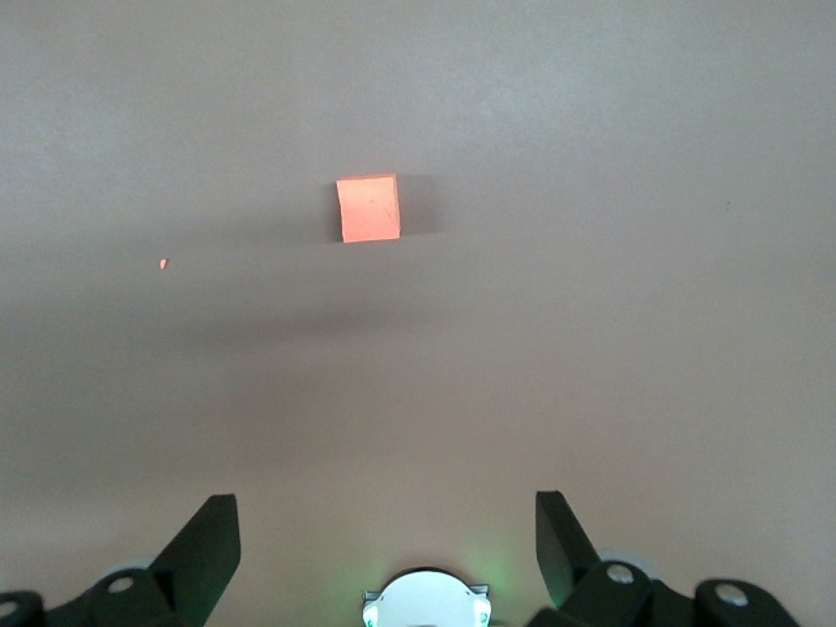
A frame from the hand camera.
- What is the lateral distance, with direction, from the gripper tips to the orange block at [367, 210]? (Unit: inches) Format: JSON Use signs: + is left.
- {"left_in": 1.6}
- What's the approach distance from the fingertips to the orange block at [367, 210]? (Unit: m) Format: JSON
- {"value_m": 0.364}
